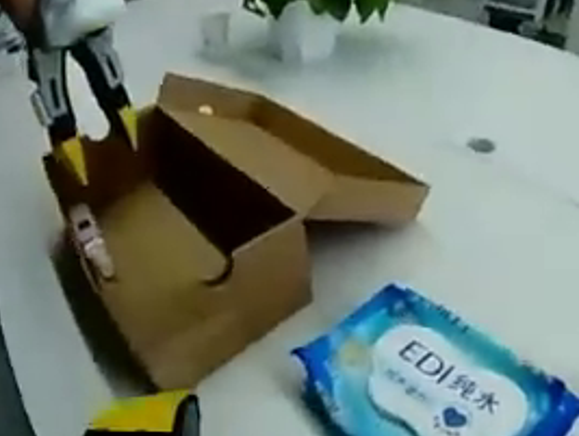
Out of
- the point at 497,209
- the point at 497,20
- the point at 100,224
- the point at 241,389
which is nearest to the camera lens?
the point at 241,389

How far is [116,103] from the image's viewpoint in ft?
1.42

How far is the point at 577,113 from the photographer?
634 mm

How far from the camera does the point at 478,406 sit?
0.822ft

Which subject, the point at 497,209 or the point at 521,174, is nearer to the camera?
the point at 497,209

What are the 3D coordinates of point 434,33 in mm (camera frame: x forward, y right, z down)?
(1008, 330, -448)

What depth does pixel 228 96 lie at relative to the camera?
1.927 ft

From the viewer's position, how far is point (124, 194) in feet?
1.76

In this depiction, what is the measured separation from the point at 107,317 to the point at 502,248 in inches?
14.91

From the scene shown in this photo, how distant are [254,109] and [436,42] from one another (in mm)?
560

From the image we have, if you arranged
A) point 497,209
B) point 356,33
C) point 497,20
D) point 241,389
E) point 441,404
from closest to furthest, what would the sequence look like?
point 441,404 → point 241,389 → point 497,209 → point 356,33 → point 497,20

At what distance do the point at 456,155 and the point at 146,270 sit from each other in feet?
1.29

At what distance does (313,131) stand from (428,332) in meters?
0.30

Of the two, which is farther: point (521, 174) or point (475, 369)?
point (521, 174)

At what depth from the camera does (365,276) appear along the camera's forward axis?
0.40 metres

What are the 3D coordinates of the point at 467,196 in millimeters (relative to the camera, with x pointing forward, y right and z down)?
(480, 195, -23)

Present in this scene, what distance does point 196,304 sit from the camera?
0.983ft

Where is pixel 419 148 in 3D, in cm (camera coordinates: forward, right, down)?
(56.9, 16.6, -8.9)

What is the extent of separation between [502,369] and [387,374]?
0.08 metres

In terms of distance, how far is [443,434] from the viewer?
241 mm

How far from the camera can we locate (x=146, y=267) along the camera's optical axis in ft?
1.43

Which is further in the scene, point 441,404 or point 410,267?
point 410,267

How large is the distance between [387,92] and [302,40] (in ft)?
0.72
